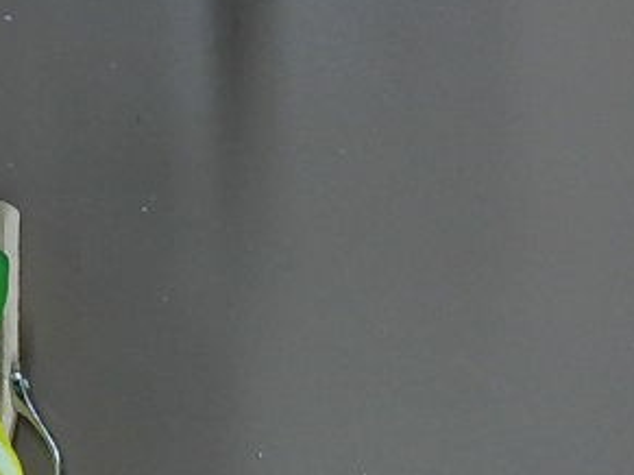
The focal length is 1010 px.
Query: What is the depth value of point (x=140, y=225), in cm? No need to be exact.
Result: about 38 cm
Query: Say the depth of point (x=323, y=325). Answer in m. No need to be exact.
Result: about 0.38 m
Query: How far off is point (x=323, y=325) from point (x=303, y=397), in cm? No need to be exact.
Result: about 3 cm
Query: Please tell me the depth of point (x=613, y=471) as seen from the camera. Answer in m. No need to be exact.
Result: about 0.37 m
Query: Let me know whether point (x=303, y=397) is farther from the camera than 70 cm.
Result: nope
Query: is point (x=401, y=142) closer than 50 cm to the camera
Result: yep
